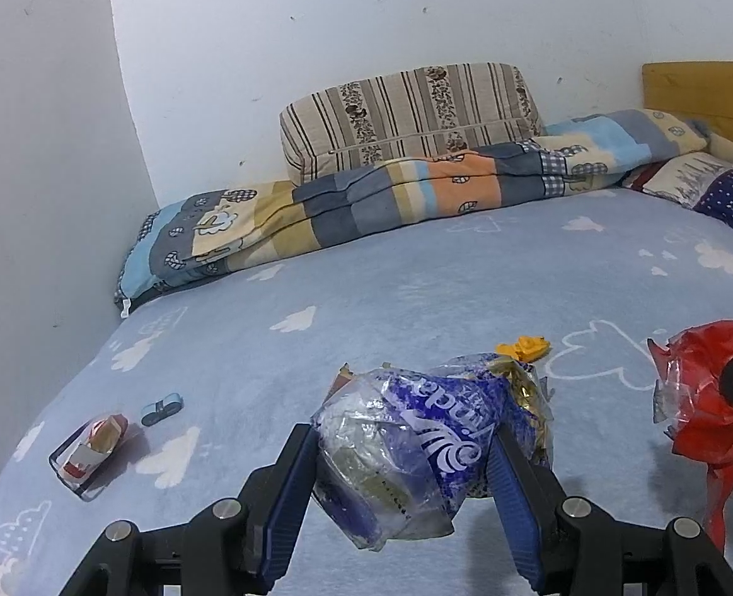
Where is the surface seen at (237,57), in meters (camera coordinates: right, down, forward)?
(-0.451, -0.816, 1.075)

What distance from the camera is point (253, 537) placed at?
65 millimetres

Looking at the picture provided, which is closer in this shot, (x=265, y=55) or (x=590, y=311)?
(x=590, y=311)

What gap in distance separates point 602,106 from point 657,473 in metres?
1.435

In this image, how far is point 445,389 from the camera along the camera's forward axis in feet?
0.358

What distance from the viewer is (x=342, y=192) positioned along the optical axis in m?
0.938

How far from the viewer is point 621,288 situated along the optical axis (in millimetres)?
442

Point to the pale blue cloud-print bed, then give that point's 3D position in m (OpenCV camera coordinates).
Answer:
(467, 265), at (0.168, -0.055, 0.632)

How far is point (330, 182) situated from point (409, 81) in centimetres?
42.9

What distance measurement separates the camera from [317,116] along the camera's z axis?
3.443 ft

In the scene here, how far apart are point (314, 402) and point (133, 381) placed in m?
0.384

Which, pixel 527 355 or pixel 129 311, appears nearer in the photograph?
pixel 527 355

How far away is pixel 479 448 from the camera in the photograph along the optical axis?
0.327 feet

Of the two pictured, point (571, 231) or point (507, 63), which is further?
point (507, 63)

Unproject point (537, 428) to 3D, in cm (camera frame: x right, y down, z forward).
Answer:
(5.8, 4.4, 11.7)

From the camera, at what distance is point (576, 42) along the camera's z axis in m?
1.034

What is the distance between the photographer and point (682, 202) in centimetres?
68.0

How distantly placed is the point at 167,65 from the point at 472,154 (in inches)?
43.34
